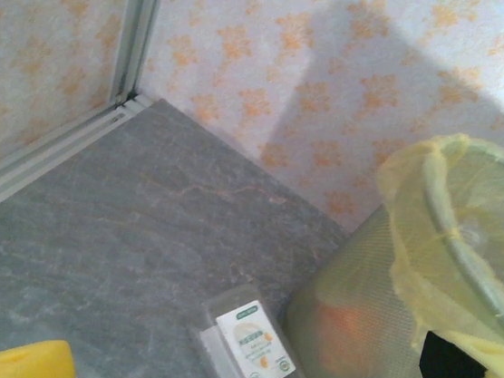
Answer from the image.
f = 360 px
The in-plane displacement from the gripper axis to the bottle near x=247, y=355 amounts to 0.2 centimetres right and 22.0 centimetres down.
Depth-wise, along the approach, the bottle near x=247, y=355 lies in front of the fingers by 20.4 centimetres.
